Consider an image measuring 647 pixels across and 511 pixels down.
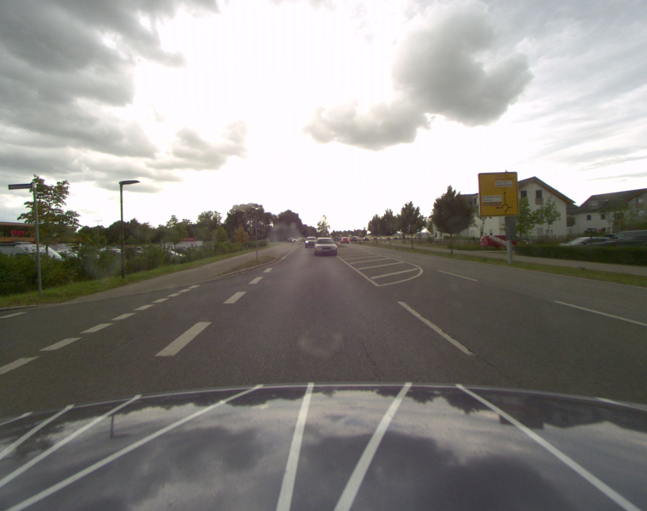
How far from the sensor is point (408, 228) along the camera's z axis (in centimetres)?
4080

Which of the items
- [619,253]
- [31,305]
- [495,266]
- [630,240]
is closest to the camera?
[31,305]

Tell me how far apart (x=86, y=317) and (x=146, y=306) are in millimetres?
1210

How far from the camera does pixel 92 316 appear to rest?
21.8 ft

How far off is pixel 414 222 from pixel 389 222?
39.5 feet

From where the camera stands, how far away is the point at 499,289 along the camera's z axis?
888 centimetres

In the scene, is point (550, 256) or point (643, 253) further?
point (550, 256)

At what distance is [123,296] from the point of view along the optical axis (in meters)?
9.17

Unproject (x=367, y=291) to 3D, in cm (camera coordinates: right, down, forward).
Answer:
(126, 104, 855)

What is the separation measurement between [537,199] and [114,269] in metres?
53.2

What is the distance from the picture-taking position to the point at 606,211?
205 feet

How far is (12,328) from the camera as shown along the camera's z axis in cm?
597

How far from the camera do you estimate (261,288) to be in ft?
30.7

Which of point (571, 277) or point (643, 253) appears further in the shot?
point (643, 253)

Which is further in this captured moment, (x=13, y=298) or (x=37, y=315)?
(x=13, y=298)

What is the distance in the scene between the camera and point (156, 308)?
6964 mm

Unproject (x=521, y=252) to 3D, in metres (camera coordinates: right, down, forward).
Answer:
(18.31, -0.32, 27.54)

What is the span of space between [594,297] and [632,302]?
0.67m

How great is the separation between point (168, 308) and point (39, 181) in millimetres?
12173

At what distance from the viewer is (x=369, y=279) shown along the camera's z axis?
35.9 feet

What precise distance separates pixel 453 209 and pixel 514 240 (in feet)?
43.8

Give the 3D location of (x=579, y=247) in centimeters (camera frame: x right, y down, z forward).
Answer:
(1879, -62, 2206)

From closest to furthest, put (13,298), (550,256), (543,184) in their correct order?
(13,298) → (550,256) → (543,184)
